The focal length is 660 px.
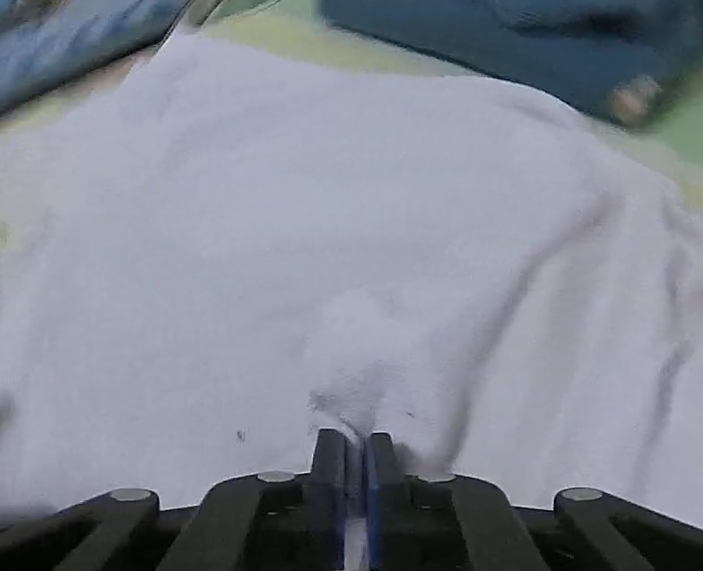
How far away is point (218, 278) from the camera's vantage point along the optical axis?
0.234 meters

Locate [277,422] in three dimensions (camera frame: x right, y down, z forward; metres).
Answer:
(-0.021, 0.039, 0.185)

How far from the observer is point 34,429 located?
0.195 meters

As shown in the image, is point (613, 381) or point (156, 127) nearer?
point (613, 381)

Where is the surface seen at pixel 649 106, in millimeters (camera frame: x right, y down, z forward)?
(139, -84, 283)

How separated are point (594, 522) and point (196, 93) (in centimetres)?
32.0

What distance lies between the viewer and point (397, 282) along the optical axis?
0.212 m

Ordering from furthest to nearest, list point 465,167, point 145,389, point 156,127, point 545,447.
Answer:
1. point 156,127
2. point 465,167
3. point 145,389
4. point 545,447

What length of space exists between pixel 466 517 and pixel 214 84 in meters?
0.313

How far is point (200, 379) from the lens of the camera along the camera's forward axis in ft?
0.662

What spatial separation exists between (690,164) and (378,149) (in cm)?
14.1

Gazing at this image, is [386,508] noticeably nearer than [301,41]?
Yes

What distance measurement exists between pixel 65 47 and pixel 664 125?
0.476 m

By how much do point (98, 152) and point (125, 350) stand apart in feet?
0.491

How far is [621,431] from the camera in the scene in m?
0.159

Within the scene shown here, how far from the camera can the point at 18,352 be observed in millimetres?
221

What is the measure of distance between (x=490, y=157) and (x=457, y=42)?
12.4 centimetres

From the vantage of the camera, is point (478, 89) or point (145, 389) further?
point (478, 89)

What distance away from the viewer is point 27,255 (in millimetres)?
265

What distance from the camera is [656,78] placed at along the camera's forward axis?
0.925 feet

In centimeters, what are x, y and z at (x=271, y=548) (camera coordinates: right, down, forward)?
(-1.2, 3.8, 9.1)

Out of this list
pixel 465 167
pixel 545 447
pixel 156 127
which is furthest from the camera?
pixel 156 127

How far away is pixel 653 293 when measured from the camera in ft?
0.601
